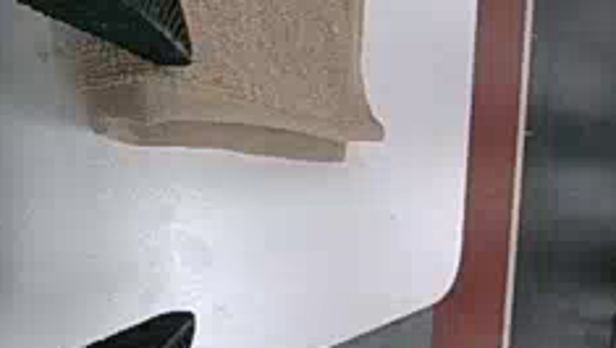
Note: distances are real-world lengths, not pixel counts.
direct distance point (231,147)–point (588,58): 4.3 m
camera-to-point (588,58) distance: 3.9 m
more distant of point (231,147) / point (601,82): point (601,82)
point (601,82) distance from point (543,48): 1.6 m
viewer distance to point (410,333): 2.0 m
deeper object, point (460,19) vs point (543,48): point (543,48)
point (103,218) range from camera: 0.2 m
